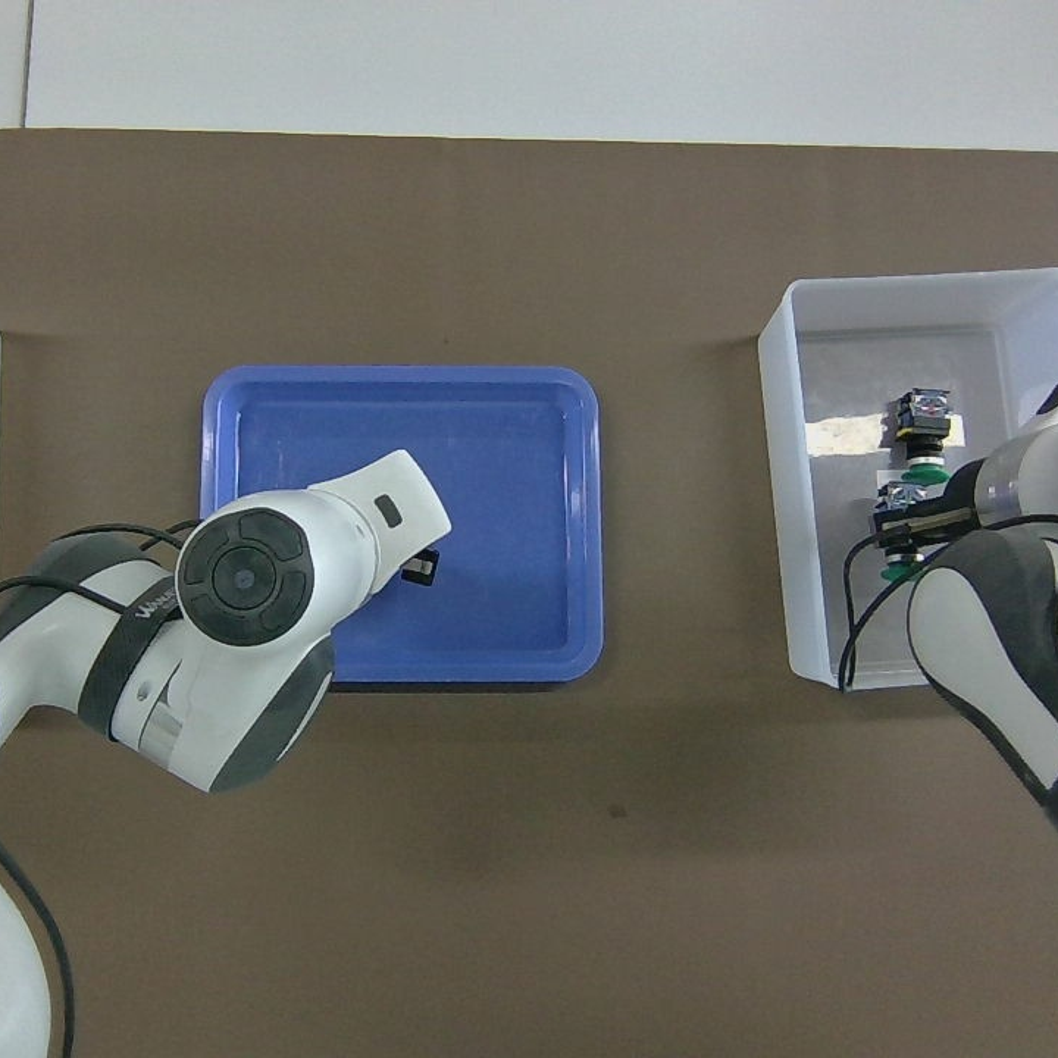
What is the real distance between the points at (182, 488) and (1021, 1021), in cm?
83.3
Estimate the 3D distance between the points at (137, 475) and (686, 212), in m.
0.55
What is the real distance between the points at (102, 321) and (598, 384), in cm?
44.7
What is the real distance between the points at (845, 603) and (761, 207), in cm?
38.8
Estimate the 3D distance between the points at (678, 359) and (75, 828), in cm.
66.0
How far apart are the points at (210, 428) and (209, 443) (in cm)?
1.3
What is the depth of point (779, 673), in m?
0.86
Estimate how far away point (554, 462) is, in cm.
88.6
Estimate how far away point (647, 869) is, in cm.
84.8
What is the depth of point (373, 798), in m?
0.85
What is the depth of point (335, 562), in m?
0.54
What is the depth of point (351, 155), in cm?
92.7
